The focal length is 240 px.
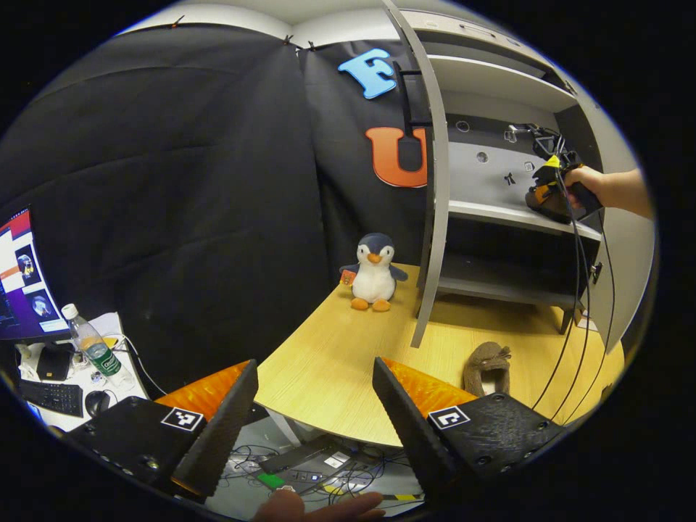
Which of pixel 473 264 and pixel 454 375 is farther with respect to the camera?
pixel 473 264

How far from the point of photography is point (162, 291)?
0.459 metres

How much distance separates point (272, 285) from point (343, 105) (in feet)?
2.874

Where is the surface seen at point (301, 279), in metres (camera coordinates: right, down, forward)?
(-0.189, 0.085, 0.923)

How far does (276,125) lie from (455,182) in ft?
2.071

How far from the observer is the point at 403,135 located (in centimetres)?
77.8

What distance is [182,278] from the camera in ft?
1.663

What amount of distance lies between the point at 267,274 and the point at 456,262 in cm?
61.6

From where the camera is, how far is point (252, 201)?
66.1 centimetres

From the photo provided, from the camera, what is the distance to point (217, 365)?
0.628 metres

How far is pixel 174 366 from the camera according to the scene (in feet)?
1.584

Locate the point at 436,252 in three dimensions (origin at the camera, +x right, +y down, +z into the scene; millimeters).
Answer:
(98, -11, 243)

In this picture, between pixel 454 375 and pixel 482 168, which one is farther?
pixel 482 168

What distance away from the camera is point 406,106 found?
0.208 metres

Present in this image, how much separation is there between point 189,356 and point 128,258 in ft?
1.270

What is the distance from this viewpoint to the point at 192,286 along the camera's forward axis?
0.536 m

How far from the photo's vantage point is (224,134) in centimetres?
51.0

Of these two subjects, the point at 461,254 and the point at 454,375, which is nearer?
the point at 454,375

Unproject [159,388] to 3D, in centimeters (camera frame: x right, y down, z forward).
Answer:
(-56.3, 44.9, 42.5)

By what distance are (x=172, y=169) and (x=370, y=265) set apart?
0.598m

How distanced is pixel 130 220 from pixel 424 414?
2.095 ft

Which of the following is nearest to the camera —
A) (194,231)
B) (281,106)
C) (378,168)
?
(194,231)

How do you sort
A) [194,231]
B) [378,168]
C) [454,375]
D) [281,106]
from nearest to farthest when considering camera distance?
[454,375] → [194,231] → [281,106] → [378,168]
